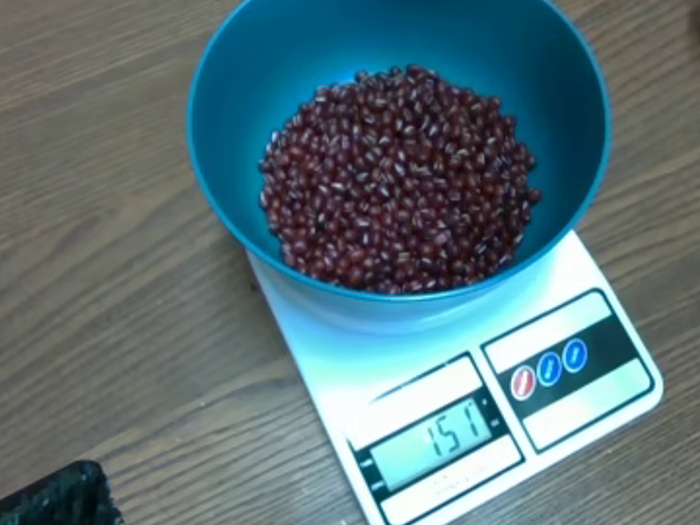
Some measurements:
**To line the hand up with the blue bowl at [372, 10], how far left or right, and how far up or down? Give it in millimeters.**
Left: 25 millimetres, then up: 53 millimetres.

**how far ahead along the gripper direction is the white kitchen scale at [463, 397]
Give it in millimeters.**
165 millimetres.

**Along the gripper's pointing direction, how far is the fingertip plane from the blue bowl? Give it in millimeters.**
254 millimetres.

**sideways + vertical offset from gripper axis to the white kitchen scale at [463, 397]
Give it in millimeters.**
Right: 18 millimetres, then down: 105 millimetres.

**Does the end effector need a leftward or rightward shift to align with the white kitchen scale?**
Right.

